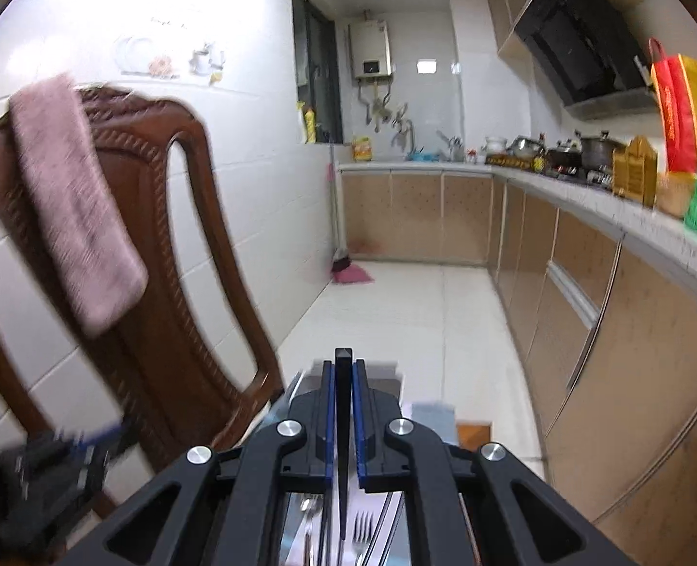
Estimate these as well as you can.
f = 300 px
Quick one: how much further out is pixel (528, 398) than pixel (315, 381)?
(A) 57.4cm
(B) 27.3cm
(A) 57.4cm
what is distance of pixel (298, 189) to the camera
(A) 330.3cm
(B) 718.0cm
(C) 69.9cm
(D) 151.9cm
(D) 151.9cm
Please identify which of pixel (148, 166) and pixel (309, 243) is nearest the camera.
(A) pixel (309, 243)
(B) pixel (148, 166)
(B) pixel (148, 166)
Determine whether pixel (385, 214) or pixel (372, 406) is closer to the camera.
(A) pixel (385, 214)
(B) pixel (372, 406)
(B) pixel (372, 406)
